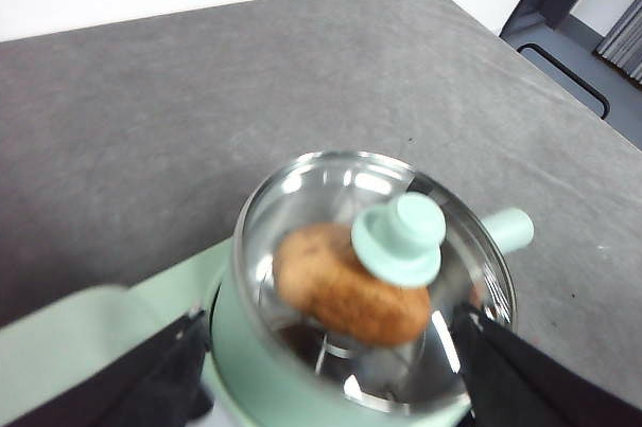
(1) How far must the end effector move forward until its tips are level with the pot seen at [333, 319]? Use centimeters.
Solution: 10.4 centimeters
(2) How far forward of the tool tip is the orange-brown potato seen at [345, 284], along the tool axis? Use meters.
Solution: 0.114 meters
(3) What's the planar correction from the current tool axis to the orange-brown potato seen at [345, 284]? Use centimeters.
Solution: right 0.6 centimeters and down 5.5 centimeters
